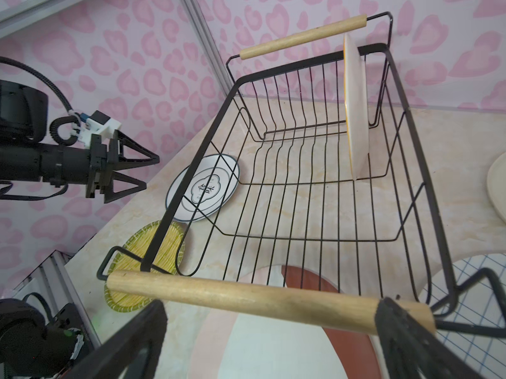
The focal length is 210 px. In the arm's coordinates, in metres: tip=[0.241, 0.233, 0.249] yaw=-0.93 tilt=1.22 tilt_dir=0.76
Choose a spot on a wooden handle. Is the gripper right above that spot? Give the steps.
Wooden handle: pixel (337, 311)
Going straight down, the gripper lands at: (328, 364)
Error right in the picture ~ 0.029 m
Error up in the picture ~ 0.008 m
Picture right, in the arm's axes = (cos(yaw), sin(yaw)) = (cos(-0.93), sin(-0.93)) = (0.598, -0.802)
Picture up, in the arm's axes = (-sin(yaw), cos(yaw)) = (0.802, 0.598)
Move = error right * picture right + error up * picture up = 0.029 * (0.598, -0.802) + 0.008 * (0.802, 0.598) = (0.024, -0.018) m
Target = tip + move = (0.241, 0.233) + (0.024, -0.018) = (0.265, 0.215) m
Distance to move = sqrt(0.024**2 + (-0.018)**2) = 0.030 m
Lined up (within 0.02 m)? 0.030 >= 0.02, so no
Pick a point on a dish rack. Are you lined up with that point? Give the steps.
Dish rack: pixel (360, 232)
Going straight down, the gripper lands at: (328, 364)
Error right in the picture ~ 0.083 m
Error up in the picture ~ 0.161 m
Picture right, in the arm's axes = (cos(yaw), sin(yaw)) = (cos(-0.93), sin(-0.93)) = (0.598, -0.802)
Picture up, in the arm's axes = (-sin(yaw), cos(yaw)) = (0.802, 0.598)
Move = error right * picture right + error up * picture up = 0.083 * (0.598, -0.802) + 0.161 * (0.802, 0.598) = (0.179, 0.030) m
Target = tip + move = (0.241, 0.233) + (0.179, 0.030) = (0.420, 0.263) m
Distance to move = sqrt(0.179**2 + 0.030**2) = 0.181 m
Lined up (within 0.02 m)? 0.181 >= 0.02, so no
